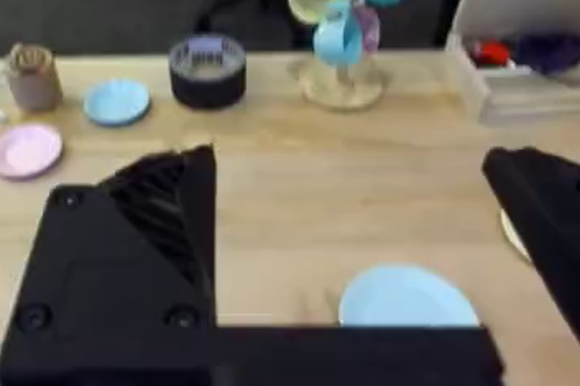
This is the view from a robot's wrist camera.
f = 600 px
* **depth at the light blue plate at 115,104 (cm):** 73.3
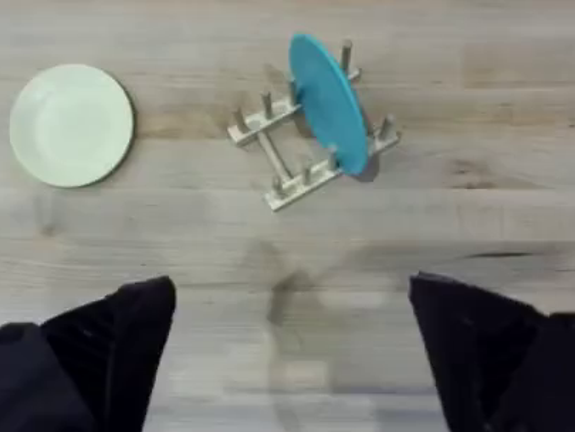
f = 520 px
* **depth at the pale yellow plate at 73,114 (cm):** 47.8
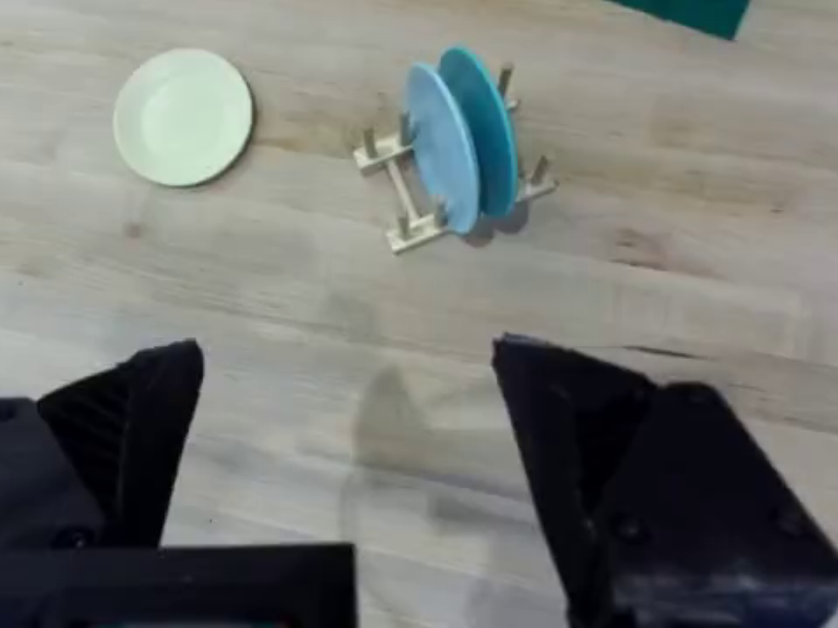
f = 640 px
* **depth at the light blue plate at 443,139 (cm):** 40.4
